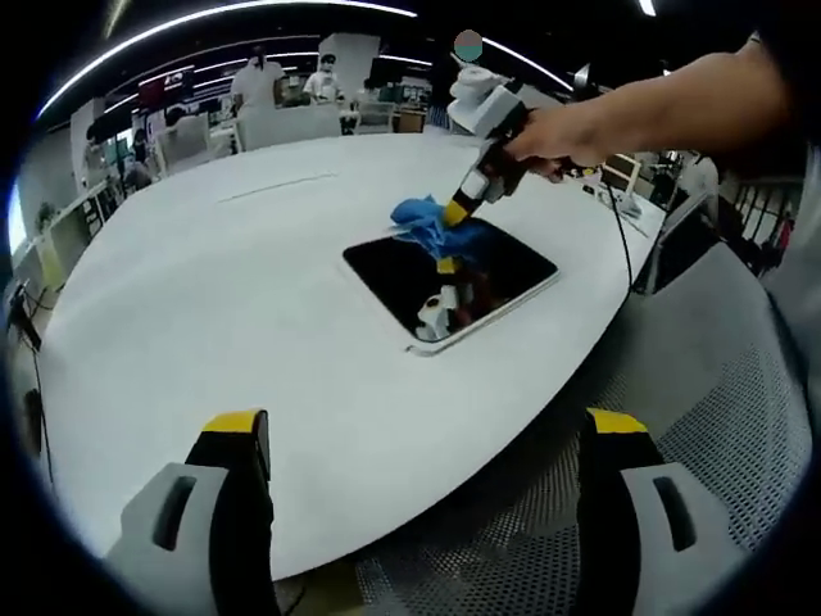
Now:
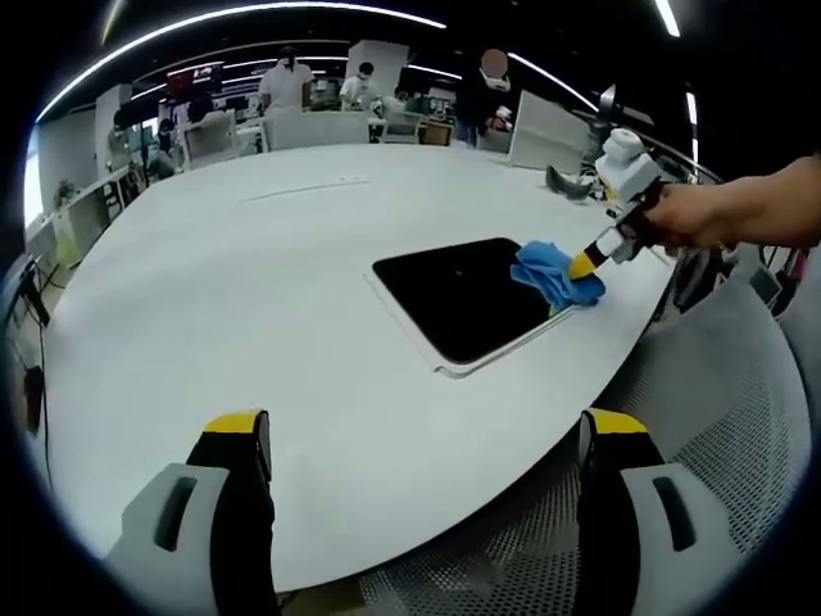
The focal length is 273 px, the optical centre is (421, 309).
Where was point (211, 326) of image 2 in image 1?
[190, 326]
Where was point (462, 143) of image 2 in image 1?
[437, 128]
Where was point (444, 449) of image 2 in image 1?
[418, 428]
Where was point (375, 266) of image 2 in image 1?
[345, 253]
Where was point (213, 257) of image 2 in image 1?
[191, 260]
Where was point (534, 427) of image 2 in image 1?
[510, 402]
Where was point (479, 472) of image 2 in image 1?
[455, 450]
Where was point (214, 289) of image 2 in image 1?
[193, 290]
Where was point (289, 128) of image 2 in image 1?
[262, 127]
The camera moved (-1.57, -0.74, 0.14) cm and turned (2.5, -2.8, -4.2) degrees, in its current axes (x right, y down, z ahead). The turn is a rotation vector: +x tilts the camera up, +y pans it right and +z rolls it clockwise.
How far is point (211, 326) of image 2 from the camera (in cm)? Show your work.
Same point in image 1: (190, 326)
Lens distortion: too large to triangulate
Depth by eye: about 21.8 cm
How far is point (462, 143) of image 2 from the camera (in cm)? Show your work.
Same point in image 1: (437, 128)
Lens distortion: too large to triangulate
Depth by eye: about 152.6 cm
